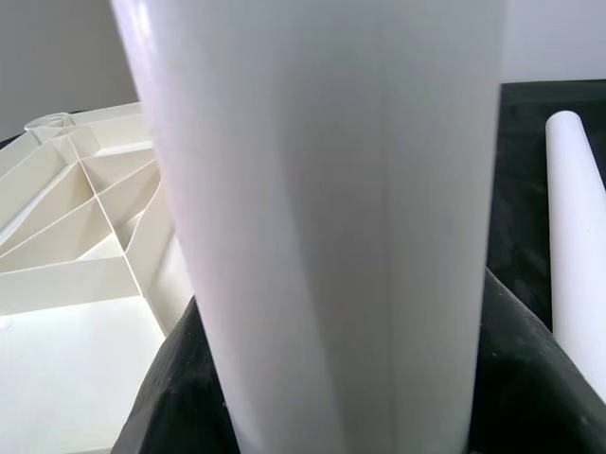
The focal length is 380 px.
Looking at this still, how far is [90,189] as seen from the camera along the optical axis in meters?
0.330

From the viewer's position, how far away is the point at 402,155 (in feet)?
0.160

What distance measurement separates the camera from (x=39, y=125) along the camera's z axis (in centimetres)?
41.6

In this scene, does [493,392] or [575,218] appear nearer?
[493,392]

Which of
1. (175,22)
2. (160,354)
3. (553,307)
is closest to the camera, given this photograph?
(175,22)

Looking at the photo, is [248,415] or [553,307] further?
[553,307]

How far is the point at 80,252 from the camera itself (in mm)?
276

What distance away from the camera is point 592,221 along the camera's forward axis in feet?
0.728

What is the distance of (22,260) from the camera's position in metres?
0.248

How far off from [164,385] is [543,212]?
11.14 inches

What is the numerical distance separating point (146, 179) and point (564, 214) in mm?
309

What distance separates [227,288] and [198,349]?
0.014 meters

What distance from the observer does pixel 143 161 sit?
0.358 m

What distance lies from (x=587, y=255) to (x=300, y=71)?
0.225 m

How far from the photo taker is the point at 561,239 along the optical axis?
0.224 metres

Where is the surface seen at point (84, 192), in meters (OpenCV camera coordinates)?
(-0.187, -0.026, 0.325)

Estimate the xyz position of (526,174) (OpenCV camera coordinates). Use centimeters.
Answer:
(18.1, -3.9, 31.1)

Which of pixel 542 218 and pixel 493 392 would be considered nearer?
pixel 493 392

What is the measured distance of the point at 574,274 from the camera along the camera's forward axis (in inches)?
7.91

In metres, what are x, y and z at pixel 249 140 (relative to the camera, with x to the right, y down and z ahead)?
(-0.007, -0.010, 0.047)

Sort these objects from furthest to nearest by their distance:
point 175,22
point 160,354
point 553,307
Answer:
point 553,307
point 160,354
point 175,22

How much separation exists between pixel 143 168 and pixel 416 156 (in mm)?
322
